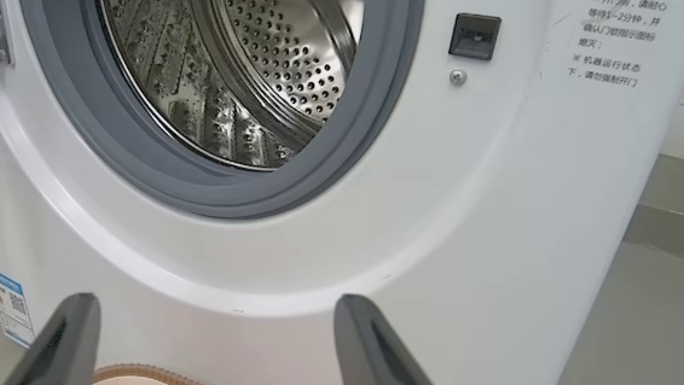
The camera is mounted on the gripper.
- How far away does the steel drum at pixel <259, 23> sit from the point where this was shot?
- 0.699 m
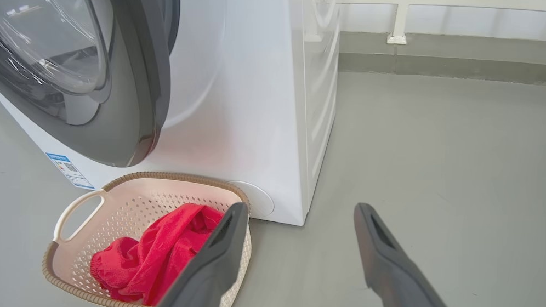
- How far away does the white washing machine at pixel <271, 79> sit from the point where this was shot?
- 0.314 m
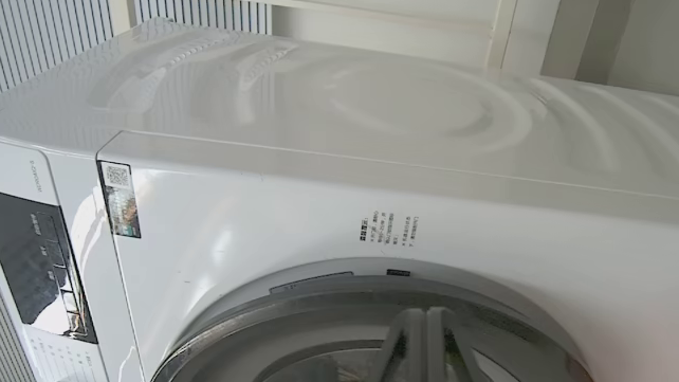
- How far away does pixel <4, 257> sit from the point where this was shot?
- 0.497 m
